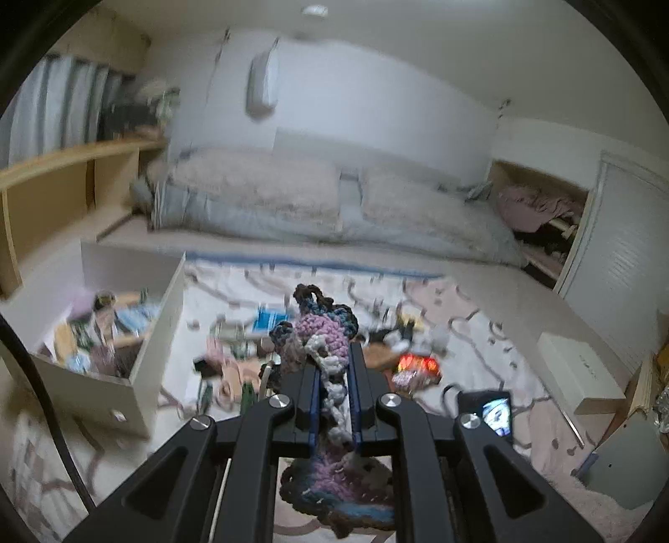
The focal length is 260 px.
Looking at this photo, what's the depth of the white box at (138, 376)? Give it in millimeters. No need to be exact. 187
does the bedspread at (481, 334) exceed 400 mm in distance from the camera yes
The spot at pixel (367, 473) is how far from the camera? Give it in millimeters. No need to be exact. 86
The spot at pixel (265, 207) to the white box at (138, 376), how far? Give it in millimeters. No need to be exact. 773
Need depth of the spot at pixel (416, 433) from the camera. Give it in millimeters. No need to be exact. 62
Is the spot at pixel (265, 207) located more distant from the camera compared to the spot at pixel (480, 124)? no
